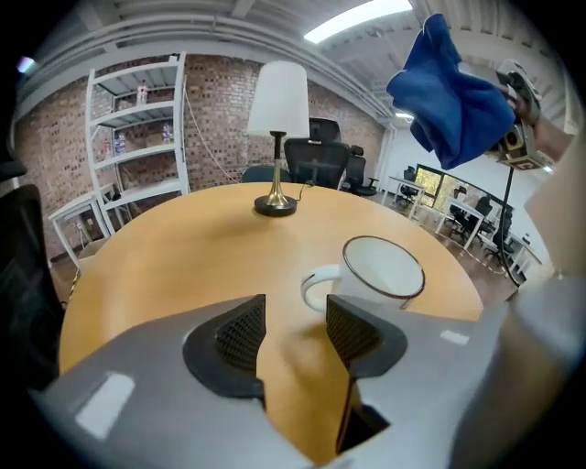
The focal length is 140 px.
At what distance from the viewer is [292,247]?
26.4 cm

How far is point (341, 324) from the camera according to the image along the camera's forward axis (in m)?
0.09

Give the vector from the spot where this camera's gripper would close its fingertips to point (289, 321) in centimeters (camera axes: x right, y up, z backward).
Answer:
(-1.4, -5.3, -3.4)

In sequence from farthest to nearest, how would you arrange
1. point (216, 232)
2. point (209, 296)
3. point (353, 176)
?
point (353, 176) > point (216, 232) > point (209, 296)

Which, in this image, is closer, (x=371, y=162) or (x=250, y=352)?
(x=250, y=352)

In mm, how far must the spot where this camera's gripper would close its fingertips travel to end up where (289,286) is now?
84

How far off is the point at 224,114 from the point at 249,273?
7.536ft

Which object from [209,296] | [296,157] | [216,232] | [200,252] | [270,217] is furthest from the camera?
[296,157]

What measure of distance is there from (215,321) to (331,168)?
111.8cm

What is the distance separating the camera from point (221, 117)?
1458 millimetres

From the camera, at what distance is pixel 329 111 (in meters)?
2.34

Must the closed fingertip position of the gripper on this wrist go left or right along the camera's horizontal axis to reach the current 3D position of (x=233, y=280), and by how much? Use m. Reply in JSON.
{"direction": "left", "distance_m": 0.097}

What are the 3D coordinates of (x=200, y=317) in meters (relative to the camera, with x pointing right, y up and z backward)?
(-0.057, -0.053, -0.066)

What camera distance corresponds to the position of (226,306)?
0.283 feet

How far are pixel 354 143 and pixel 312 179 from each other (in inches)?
127.09

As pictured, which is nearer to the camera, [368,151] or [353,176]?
[353,176]

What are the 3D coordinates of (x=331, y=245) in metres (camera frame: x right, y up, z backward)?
(0.077, -0.030, -0.283)

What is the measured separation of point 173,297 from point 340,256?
0.28 meters

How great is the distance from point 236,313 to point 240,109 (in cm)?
244.0

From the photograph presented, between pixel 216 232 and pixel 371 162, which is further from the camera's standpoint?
pixel 371 162

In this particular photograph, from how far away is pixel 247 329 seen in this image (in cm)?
8.6

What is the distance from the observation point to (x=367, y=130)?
328.5cm

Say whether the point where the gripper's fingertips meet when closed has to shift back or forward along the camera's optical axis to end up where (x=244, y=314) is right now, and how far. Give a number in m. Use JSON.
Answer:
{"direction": "back", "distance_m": 0.027}

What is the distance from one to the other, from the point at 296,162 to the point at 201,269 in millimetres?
1059

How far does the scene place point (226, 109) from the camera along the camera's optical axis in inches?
56.54

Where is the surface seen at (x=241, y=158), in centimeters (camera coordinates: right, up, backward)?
(-83.6, 111.6, -192.5)

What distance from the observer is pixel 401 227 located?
1.299 feet
